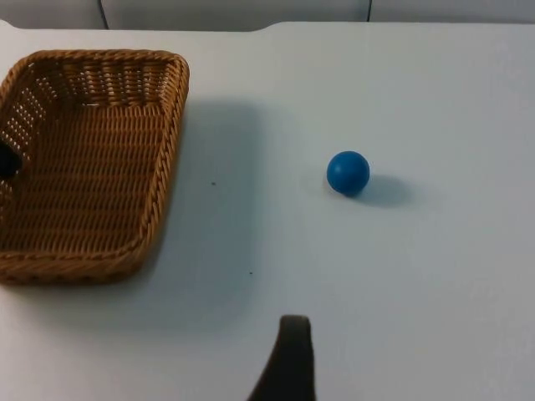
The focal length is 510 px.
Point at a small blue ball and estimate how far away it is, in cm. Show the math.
Pixel: (349, 171)
Edge pixels: (338, 192), (358, 153)
Size in the image = √((358 - 338)² + (192 - 153)²) = 44 px
Actual size ≈ 4.4 cm
Depth = focal length · actual size / size in the image = 510 · 4.4 / 44 = 51.0 cm
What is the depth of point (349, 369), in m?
0.40
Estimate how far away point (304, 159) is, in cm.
56.1
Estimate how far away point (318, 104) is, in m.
0.62
